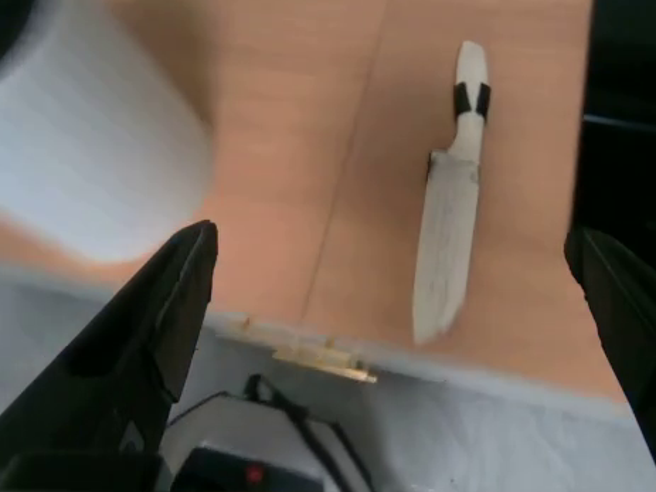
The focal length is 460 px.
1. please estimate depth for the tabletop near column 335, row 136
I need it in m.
0.392 metres
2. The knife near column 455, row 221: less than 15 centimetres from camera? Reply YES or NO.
NO
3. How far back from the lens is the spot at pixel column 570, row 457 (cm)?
96.5 centimetres
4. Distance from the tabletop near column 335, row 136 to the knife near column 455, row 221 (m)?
0.126 metres
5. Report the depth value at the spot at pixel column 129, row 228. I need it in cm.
37.9 centimetres
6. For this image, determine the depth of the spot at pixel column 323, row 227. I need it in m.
0.365 metres
